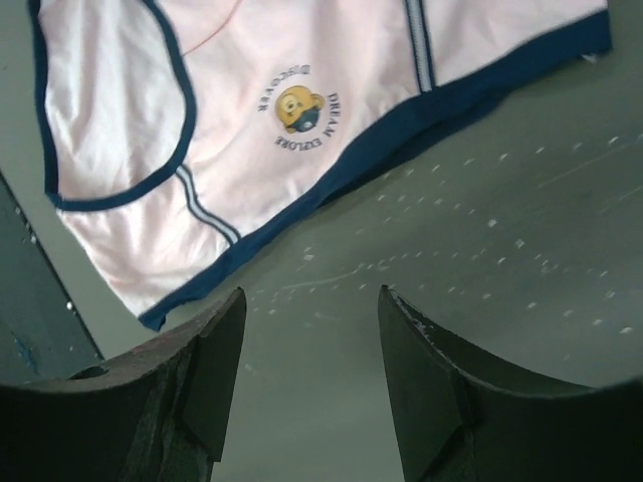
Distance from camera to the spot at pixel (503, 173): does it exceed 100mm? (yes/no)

yes

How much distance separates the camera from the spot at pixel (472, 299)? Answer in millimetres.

That's 194mm.

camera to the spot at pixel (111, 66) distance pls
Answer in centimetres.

Around 23.0cm.

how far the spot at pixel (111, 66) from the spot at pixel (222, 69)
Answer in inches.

Around 3.0in.

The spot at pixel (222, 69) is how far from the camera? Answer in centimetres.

20.6cm or so.

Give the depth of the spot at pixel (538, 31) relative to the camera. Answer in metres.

Maybe 0.164m.

